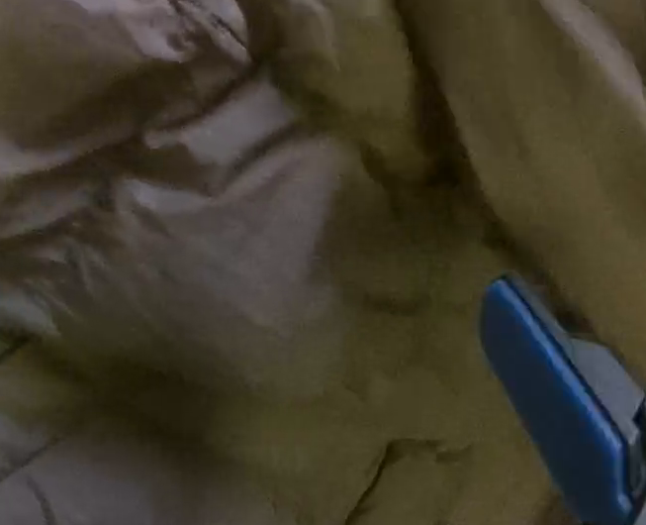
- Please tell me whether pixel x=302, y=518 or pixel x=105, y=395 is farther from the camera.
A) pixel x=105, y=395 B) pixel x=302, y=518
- B
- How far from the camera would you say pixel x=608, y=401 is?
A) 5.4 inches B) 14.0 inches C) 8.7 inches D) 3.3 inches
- D
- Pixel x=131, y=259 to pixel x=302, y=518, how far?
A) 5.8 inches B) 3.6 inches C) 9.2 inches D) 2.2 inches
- A
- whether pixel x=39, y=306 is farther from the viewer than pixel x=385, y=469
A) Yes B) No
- B
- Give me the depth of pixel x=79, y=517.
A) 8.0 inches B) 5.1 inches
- A
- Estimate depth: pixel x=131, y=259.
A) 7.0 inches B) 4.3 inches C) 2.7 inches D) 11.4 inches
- A
